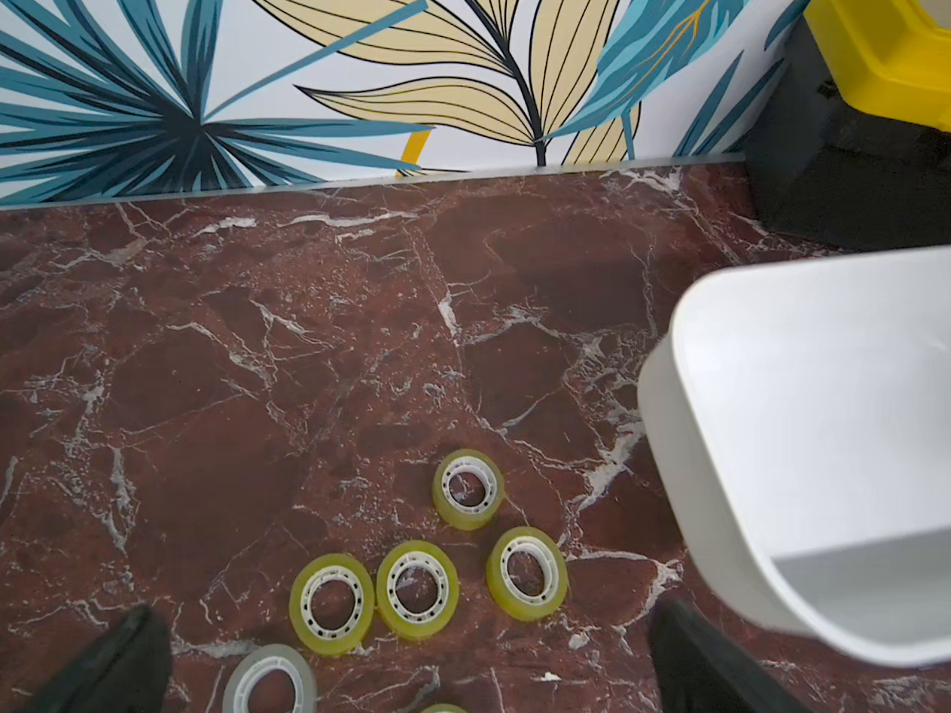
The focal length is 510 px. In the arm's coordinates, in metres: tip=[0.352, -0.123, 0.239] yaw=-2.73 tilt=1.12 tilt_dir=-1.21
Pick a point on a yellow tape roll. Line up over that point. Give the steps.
Yellow tape roll: at (420, 555)
Going straight down, the gripper lands at: (364, 707)
Gap right in the picture ≈ 0.029 m
Gap up in the picture ≈ 0.070 m
Picture right, in the arm's axes = (cos(yaw), sin(yaw)) = (cos(-2.73), sin(-2.73)) = (-0.916, -0.400)
Picture up, in the arm's axes = (-sin(yaw), cos(yaw)) = (0.400, -0.916)
Move = gap right × picture right + gap up × picture up = 0.029 × (-0.916, -0.400) + 0.070 × (0.400, -0.916) = (0.001, -0.076) m
New position = tip + move = (0.352, -0.123) + (0.001, -0.076) = (0.353, -0.199) m
Distance to move = √(0.001² + (-0.076)²) = 0.076 m
Lined up before the move (within 0.02 m)? 0.076 ≥ 0.02, so no
